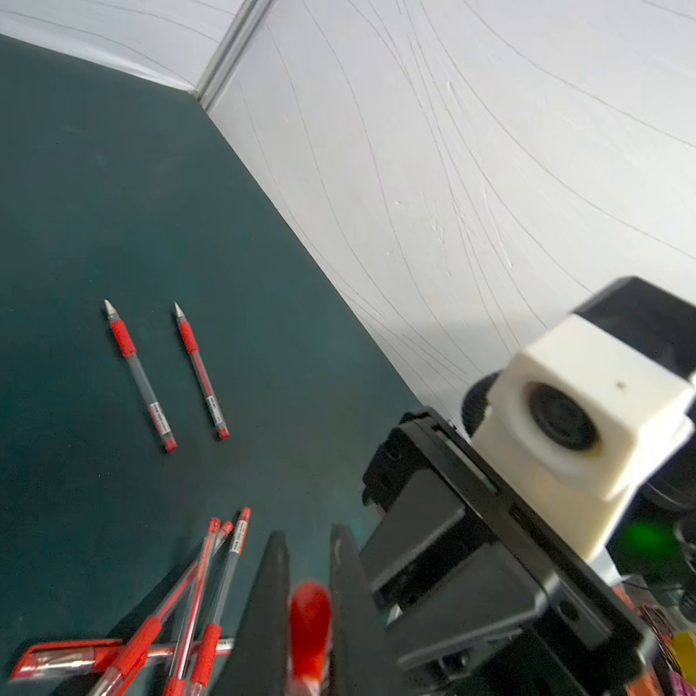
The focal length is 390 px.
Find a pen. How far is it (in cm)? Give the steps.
Position in the image: (120, 332)
Edge pixels: (106, 300), (173, 450)
Span in pixels = √((173 − 106)² + (450 − 300)²) = 164 px
True span ≈ 13.4 cm
Depth = focal length × true span ÷ span in pixels = 390 × 13.4 ÷ 164 = 31.9 cm
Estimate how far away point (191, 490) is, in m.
0.306
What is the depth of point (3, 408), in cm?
25.1
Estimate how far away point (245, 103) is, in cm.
73.5
